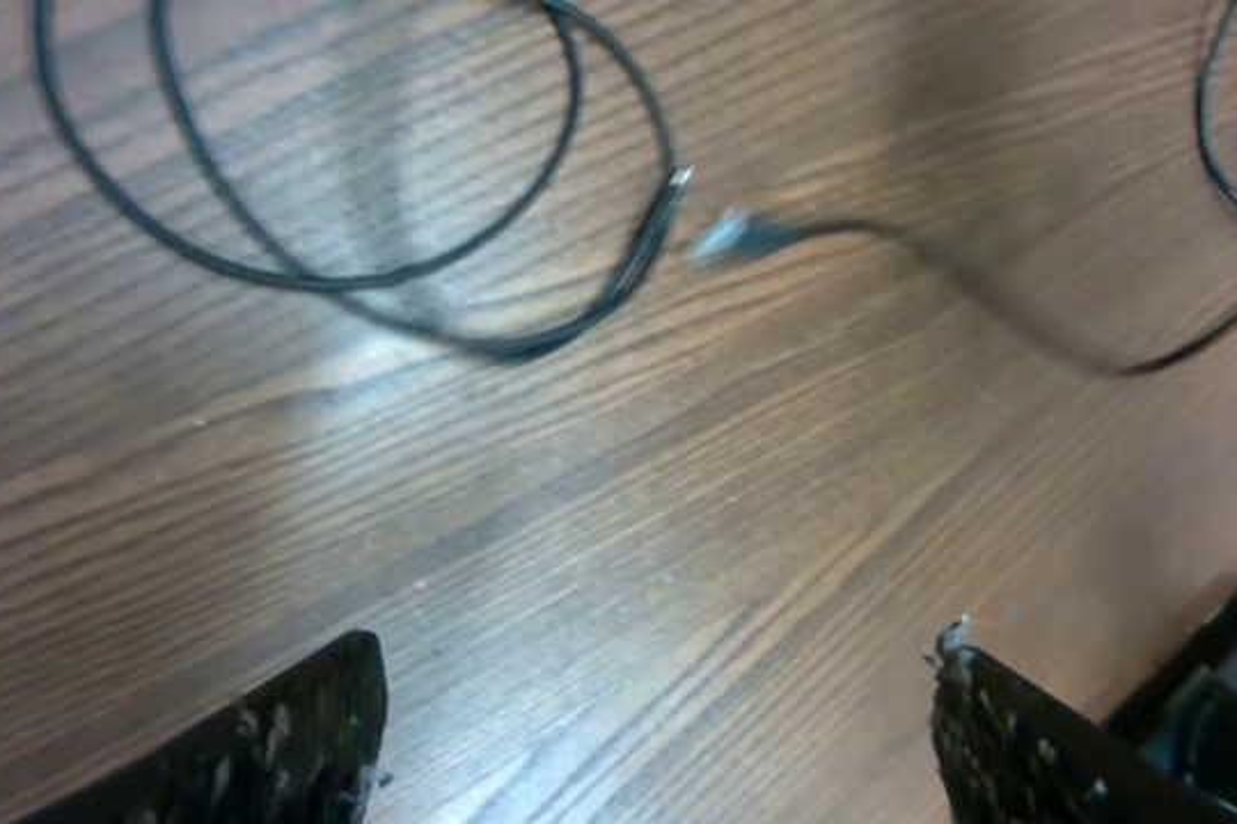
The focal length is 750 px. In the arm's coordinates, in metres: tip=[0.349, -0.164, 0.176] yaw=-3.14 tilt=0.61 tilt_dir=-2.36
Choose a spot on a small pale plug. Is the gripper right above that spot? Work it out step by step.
Small pale plug: at (718, 234)
Spot straight below the gripper: (432, 488)
Gap right in the picture: about 0.113 m
Gap up in the picture: about 0.100 m
Picture right, in the arm's axes = (cos(yaw), sin(yaw)) = (cos(-3.14), sin(-3.14)) = (-1.000, -0.002)
Picture up, in the arm's axes = (-sin(yaw), cos(yaw)) = (0.002, -1.000)
Move = gap right * picture right + gap up * picture up = 0.113 * (-1.000, -0.002) + 0.100 * (0.002, -1.000) = (-0.113, -0.100) m
Goal = tip + move = (0.349, -0.164) + (-0.113, -0.100) = (0.236, -0.264) m
Length of the move = sqrt((-0.113)^2 + (-0.100)^2) = 0.151 m
Lined up (within 0.02 m)? 0.151 >= 0.02, so no
